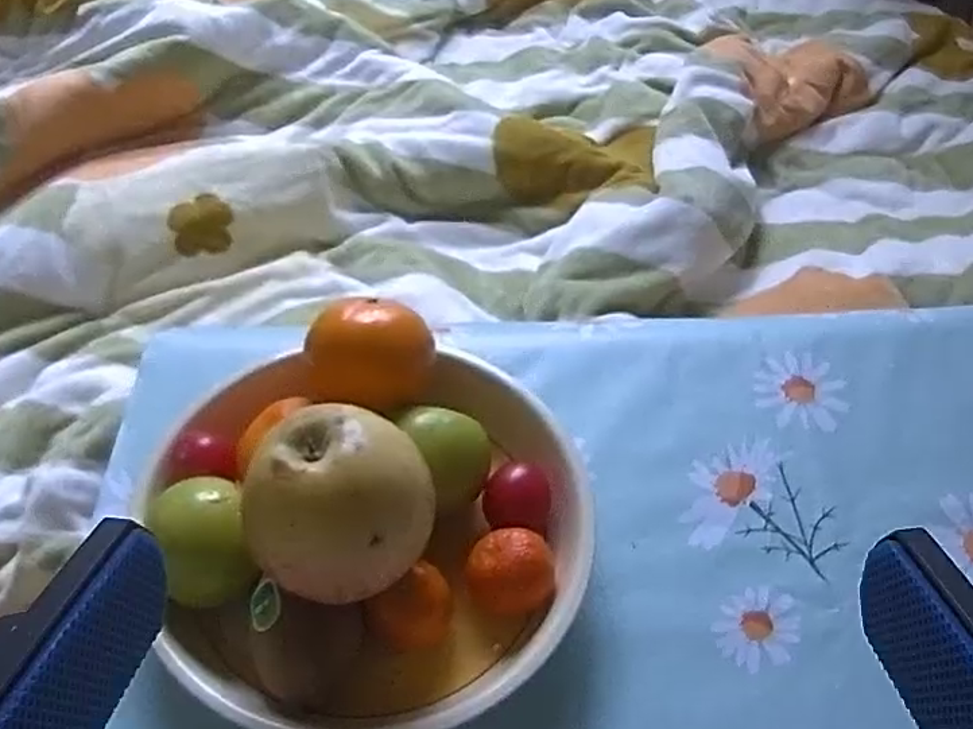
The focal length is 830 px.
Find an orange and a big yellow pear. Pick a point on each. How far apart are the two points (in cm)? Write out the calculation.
Orange: at (369, 352), depth ≈ 35.0 cm
Big yellow pear: at (338, 503), depth ≈ 26.4 cm
Difference across the image ≈ 4.4 cm
Depth difference = 35.0 - 26.4 = 8.6 cm
Distance = sqrt(difference across the image^2 + depth difference^2) = sqrt(4.4^2 + 8.6^2) = 9.7 cm
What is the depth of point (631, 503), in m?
0.376
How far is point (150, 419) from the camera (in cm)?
40.3
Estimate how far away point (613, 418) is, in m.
0.412
